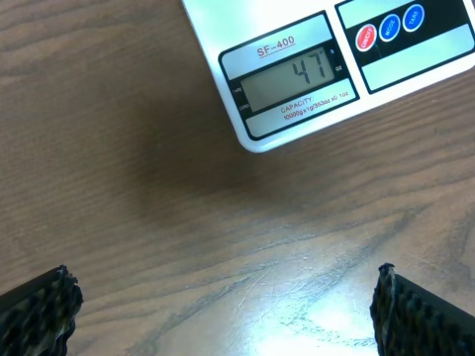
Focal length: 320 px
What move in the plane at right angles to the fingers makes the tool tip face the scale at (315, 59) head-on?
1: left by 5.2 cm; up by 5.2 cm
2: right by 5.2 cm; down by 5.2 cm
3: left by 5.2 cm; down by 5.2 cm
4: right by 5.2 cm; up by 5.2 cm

4

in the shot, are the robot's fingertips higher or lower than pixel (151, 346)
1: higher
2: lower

1

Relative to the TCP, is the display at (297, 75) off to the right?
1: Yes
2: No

1

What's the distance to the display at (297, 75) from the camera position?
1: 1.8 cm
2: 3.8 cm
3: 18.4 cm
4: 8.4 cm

3

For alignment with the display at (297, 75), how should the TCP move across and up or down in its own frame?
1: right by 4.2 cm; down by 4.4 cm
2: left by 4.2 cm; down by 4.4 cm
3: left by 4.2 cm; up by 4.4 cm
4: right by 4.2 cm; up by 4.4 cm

4

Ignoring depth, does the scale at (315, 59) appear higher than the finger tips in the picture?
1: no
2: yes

2

